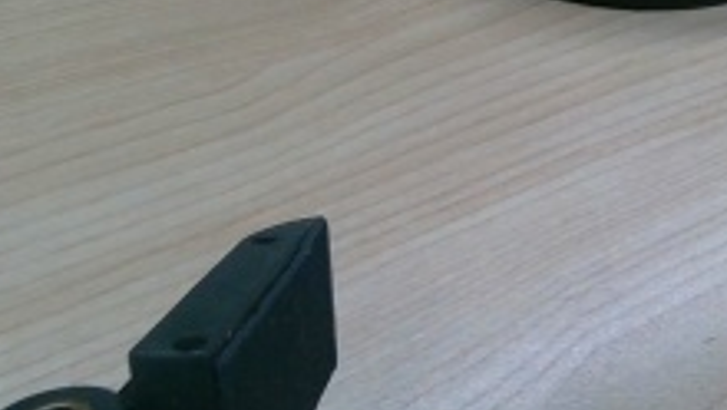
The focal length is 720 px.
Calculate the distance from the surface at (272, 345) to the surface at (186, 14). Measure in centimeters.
17.3 cm.
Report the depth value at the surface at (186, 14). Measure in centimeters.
23.3 cm.
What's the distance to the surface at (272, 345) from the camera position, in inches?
3.2 in.
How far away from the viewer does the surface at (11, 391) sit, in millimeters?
150 mm.
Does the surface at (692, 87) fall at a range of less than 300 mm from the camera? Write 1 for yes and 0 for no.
1
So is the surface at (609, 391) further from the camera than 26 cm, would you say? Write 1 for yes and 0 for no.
0
